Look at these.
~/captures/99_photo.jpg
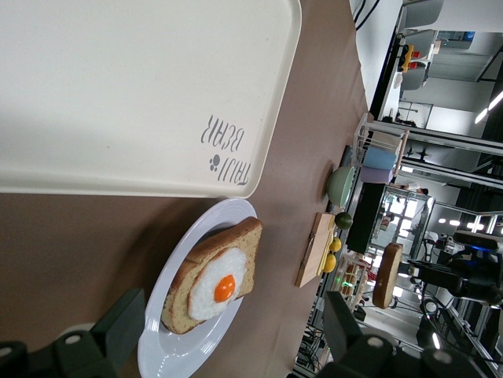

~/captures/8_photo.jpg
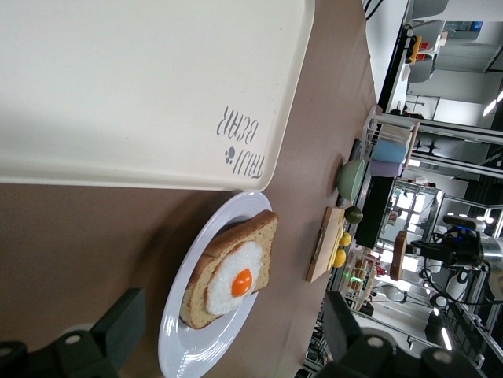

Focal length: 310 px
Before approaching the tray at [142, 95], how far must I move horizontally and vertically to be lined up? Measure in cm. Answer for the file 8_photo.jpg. 6.7 left, then 12.5 up
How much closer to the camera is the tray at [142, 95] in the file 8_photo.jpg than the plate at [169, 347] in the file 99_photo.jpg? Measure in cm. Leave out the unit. 11.4
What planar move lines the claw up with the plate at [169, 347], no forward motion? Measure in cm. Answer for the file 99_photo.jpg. 8.0 left, then 11.7 down
